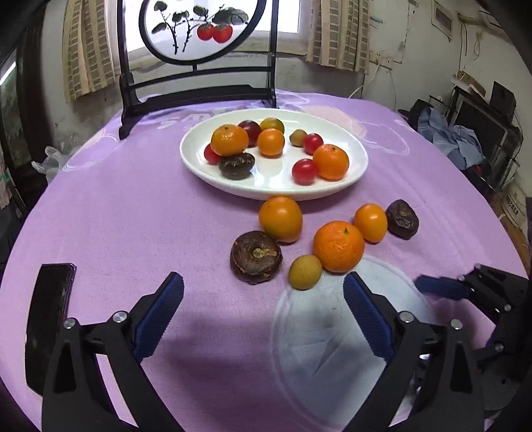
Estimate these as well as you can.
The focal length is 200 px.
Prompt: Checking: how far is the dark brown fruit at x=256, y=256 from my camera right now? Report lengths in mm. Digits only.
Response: 154

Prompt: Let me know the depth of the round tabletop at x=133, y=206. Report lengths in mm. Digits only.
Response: 206

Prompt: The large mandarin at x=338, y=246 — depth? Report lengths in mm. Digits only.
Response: 149

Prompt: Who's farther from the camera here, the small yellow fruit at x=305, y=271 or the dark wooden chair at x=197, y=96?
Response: dark wooden chair

